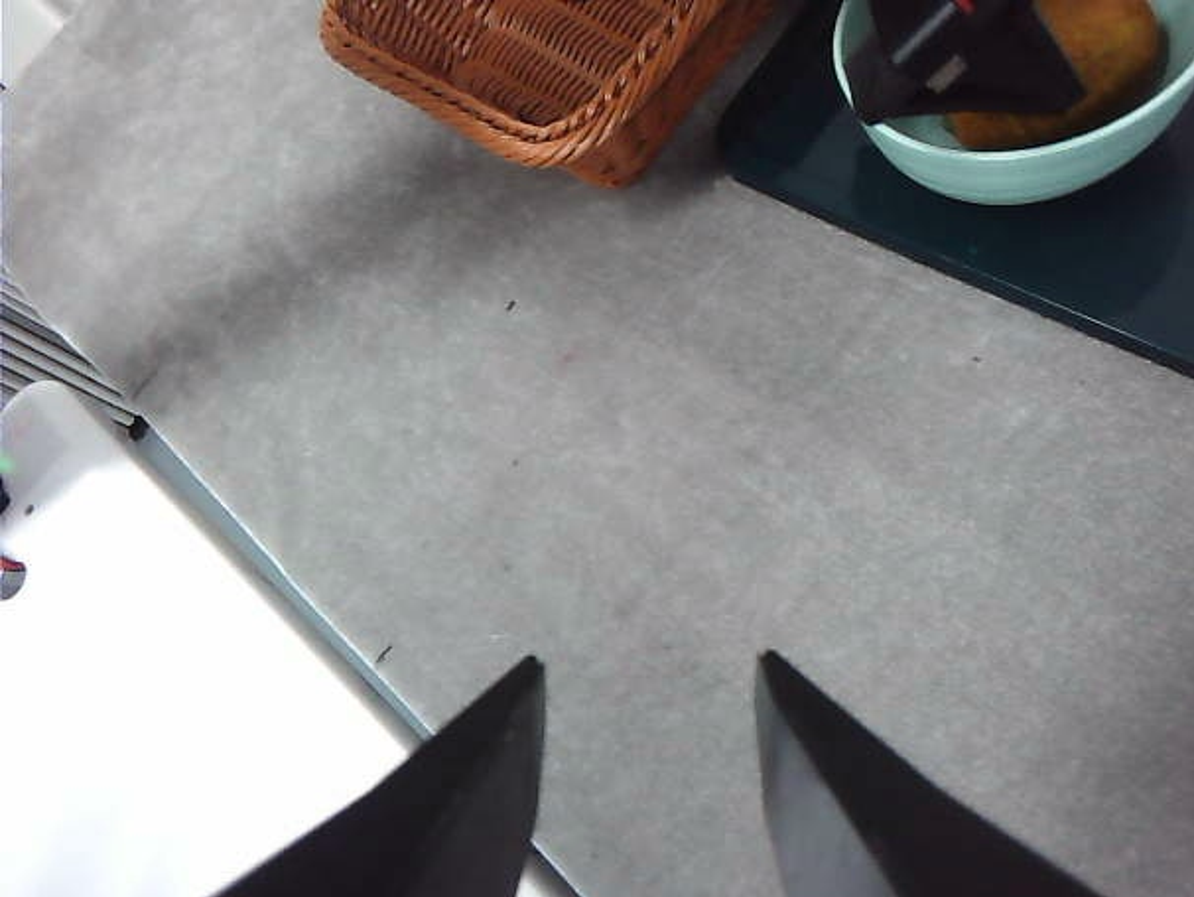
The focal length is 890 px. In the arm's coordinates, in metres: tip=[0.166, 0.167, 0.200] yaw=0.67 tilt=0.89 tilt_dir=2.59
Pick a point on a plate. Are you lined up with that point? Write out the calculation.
Plate: pixel (1163, 259)
Going straight down, the gripper lands at: (871, 807)
Gap right in the picture: about 0.114 m
Gap up in the picture: about 0.169 m
Picture right, in the arm's axes = (cos(yaw), sin(yaw)) = (cos(0.67), sin(0.67)) = (0.784, 0.621)
Picture up, in the arm's axes = (-sin(yaw), cos(yaw)) = (-0.621, 0.784)
Move = gap right * picture right + gap up * picture up = 0.114 * (0.784, 0.621) + 0.169 * (-0.621, 0.784) = (-0.016, 0.203) m
Goal = tip + move = (0.166, 0.167) + (-0.016, 0.203) = (0.150, 0.370) m
Length of the move = sqrt((-0.016)^2 + 0.203^2) = 0.204 m
Lined up (within 0.02 m)? 0.204 >= 0.02, so no
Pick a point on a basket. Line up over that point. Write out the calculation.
Basket: pixel (534, 68)
Going straight down, the gripper lands at: (871, 807)
Gap right in the picture: about -0.122 m
Gap up in the picture: about 0.334 m
Picture right, in the arm's axes = (cos(yaw), sin(yaw)) = (cos(0.67), sin(0.67)) = (0.784, 0.621)
Picture up, in the arm's axes = (-sin(yaw), cos(yaw)) = (-0.621, 0.784)
Move = gap right * picture right + gap up * picture up = -0.122 * (0.784, 0.621) + 0.334 * (-0.621, 0.784) = (-0.303, 0.186) m
Goal = tip + move = (0.166, 0.167) + (-0.303, 0.186) = (-0.137, 0.353) m
Length of the move = sqrt((-0.303)^2 + 0.186^2) = 0.356 m
Lined up to begin with (within 0.02 m)? 0.356 >= 0.02, so no
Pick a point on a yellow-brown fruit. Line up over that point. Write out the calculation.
Yellow-brown fruit: pixel (1074, 60)
Going straight down, the gripper lands at: (871, 807)
Gap right in the picture: about 0.093 m
Gap up in the picture: about 0.213 m
Picture right, in the arm's axes = (cos(yaw), sin(yaw)) = (cos(0.67), sin(0.67)) = (0.784, 0.621)
Picture up, in the arm's axes = (-sin(yaw), cos(yaw)) = (-0.621, 0.784)
Move = gap right * picture right + gap up * picture up = 0.093 * (0.784, 0.621) + 0.213 * (-0.621, 0.784) = (-0.059, 0.225) m
Goal = tip + move = (0.166, 0.167) + (-0.059, 0.225) = (0.107, 0.392) m
Length of the move = sqrt((-0.059)^2 + 0.225^2) = 0.233 m
Lined up to begin with (within 0.02 m)? 0.233 >= 0.02, so no
